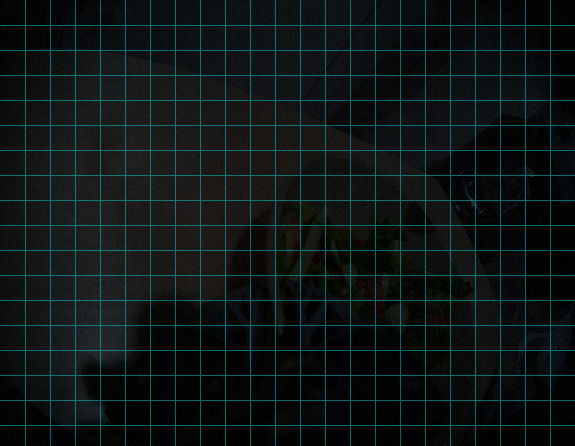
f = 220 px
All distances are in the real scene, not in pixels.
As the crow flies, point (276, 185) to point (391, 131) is 202.1cm.
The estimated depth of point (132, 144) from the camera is 18.2cm.
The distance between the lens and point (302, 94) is 137.6cm.
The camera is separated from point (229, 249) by 18.7cm.
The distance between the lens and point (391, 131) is 185.4cm.
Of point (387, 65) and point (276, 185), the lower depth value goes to point (276, 185).
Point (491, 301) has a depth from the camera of 54.2cm.
